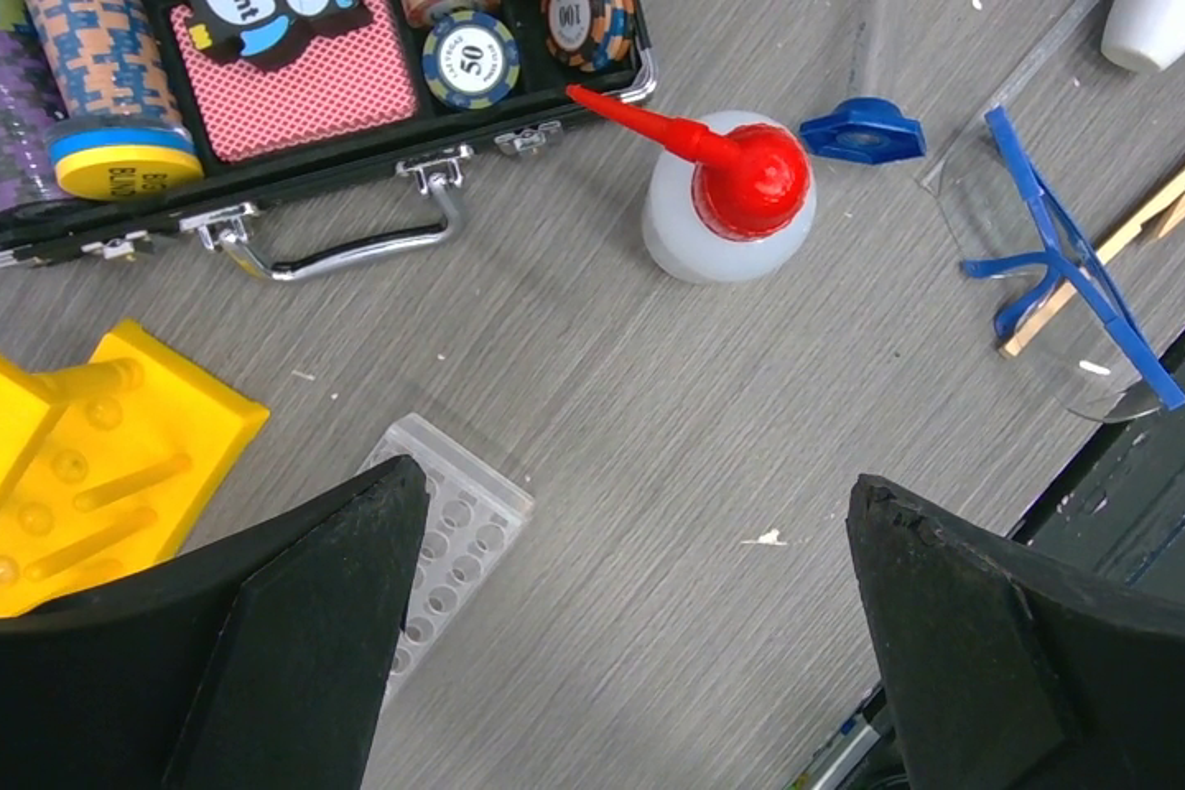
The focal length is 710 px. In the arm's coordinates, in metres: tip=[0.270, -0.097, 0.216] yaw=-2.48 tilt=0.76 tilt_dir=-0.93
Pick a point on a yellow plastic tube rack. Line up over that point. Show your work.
Yellow plastic tube rack: pixel (114, 436)
Going straight down, the gripper lands at: (631, 386)
Gap right in the image ≈ -0.242 m
Gap up in the image ≈ -0.023 m
Image right, in the arm's axes = (cos(yaw), sin(yaw)) = (cos(-2.48), sin(-2.48)) = (-0.789, -0.614)
Image up, in the arm's axes = (-sin(yaw), cos(yaw)) = (0.614, -0.789)
Move = gap right * image right + gap up * image up = -0.242 * (-0.789, -0.614) + (-0.023) * (0.614, -0.789) = (0.177, 0.167) m
Target = tip + move = (0.270, -0.097) + (0.177, 0.167) = (0.447, 0.070) m
Length of the move = sqrt(0.177^2 + 0.167^2) = 0.243 m
Already lined up (within 0.02 m)? 0.243 >= 0.02, so no
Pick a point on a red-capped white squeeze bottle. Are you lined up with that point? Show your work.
Red-capped white squeeze bottle: pixel (729, 201)
Going straight down, the gripper lands at: (631, 386)
Gap right in the image ≈ 0.028 m
Gap up in the image ≈ 0.068 m
Image right, in the arm's axes = (cos(yaw), sin(yaw)) = (cos(-2.48), sin(-2.48)) = (-0.789, -0.614)
Image up, in the arm's axes = (-sin(yaw), cos(yaw)) = (0.614, -0.789)
Move = gap right * image right + gap up * image up = 0.028 * (-0.789, -0.614) + 0.068 * (0.614, -0.789) = (0.020, -0.071) m
Target = tip + move = (0.270, -0.097) + (0.020, -0.071) = (0.290, -0.168) m
Length of the move = sqrt(0.020^2 + (-0.071)^2) = 0.074 m
Lined up (within 0.02 m)? 0.074 >= 0.02, so no
